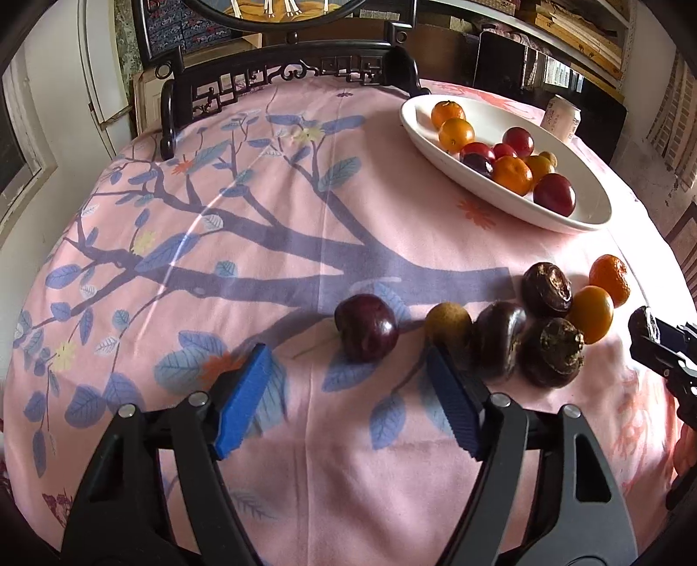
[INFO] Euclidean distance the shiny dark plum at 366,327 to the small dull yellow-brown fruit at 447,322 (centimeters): 3.8
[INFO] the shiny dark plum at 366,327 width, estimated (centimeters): 2.5
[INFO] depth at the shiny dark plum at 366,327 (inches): 4.2
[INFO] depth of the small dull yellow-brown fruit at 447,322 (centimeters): 11.4
